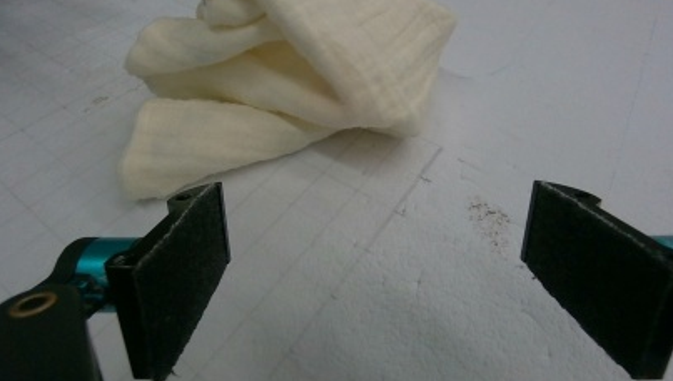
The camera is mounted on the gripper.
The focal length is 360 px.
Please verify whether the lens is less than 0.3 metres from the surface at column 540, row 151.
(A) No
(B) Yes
(B) Yes

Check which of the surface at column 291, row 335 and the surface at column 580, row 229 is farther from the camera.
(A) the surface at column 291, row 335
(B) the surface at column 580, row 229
(A) the surface at column 291, row 335

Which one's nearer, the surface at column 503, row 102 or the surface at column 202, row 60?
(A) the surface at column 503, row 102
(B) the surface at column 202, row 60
(B) the surface at column 202, row 60

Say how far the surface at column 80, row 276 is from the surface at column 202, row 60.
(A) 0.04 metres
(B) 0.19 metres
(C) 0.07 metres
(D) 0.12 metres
(D) 0.12 metres

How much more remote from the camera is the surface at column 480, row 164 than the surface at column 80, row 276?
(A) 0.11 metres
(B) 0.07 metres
(A) 0.11 metres

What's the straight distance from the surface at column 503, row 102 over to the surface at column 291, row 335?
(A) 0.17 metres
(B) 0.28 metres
(A) 0.17 metres

